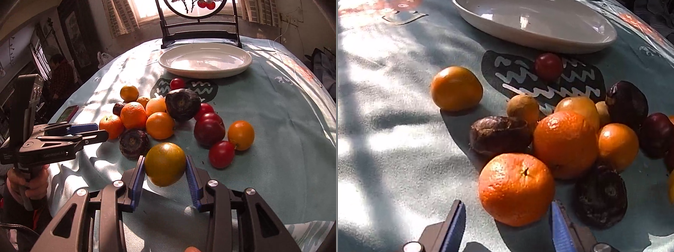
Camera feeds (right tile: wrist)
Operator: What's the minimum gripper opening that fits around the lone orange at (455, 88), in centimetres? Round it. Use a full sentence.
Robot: The lone orange at (455, 88) has a width of 4 centimetres.
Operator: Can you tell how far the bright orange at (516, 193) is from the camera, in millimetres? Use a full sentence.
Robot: From the lens, the bright orange at (516, 193) is about 119 millimetres away.
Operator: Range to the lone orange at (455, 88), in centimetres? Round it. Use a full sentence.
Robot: The distance from the camera to the lone orange at (455, 88) is 17 centimetres.
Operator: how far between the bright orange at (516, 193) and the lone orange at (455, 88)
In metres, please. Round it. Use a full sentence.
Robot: The bright orange at (516, 193) and the lone orange at (455, 88) sit about 0.10 metres from each other.
